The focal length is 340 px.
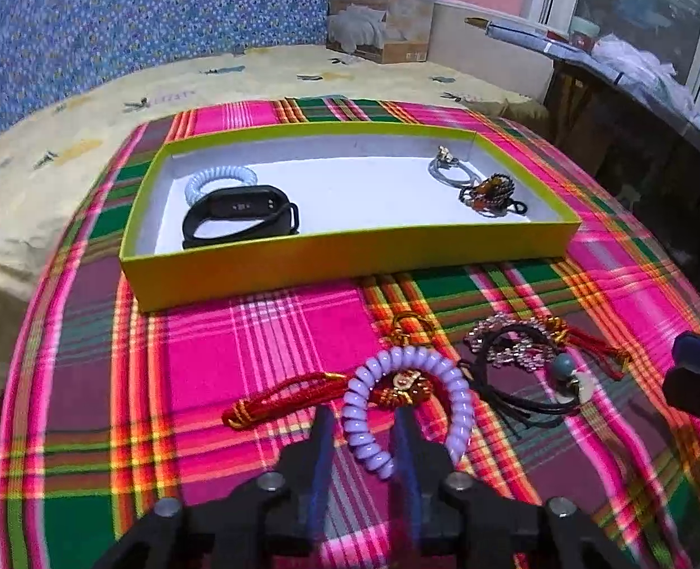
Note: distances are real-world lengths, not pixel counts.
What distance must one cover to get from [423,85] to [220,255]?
1.08 meters

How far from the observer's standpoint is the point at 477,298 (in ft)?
0.59

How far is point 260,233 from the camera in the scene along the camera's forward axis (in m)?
0.17

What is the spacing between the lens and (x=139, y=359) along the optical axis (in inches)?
5.15

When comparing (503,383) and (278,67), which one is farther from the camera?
(278,67)

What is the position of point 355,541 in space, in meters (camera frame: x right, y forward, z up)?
(0.001, 0.091, -0.084)

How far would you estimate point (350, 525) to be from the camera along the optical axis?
9.5 cm

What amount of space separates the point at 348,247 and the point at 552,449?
0.13m

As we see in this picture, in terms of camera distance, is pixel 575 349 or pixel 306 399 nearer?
pixel 306 399

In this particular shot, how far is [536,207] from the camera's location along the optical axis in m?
0.24

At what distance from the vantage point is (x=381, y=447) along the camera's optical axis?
116mm

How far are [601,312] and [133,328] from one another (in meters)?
0.28

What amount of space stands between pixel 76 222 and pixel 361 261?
0.724 feet

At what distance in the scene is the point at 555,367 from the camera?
139mm

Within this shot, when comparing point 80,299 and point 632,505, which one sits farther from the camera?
point 80,299

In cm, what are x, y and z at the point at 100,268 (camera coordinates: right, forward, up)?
(-15.0, 16.7, 1.5)

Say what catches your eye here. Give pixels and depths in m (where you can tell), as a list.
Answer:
- brown beaded band [493,194]
- silver flower bangle [448,169]
- teal bead [563,364]: 0.137 m
- beaded sparkly band [513,345]
- pale blue coil [221,172]: 0.241 m
- lilac coil bracelet [406,406]

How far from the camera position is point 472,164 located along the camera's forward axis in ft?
1.02
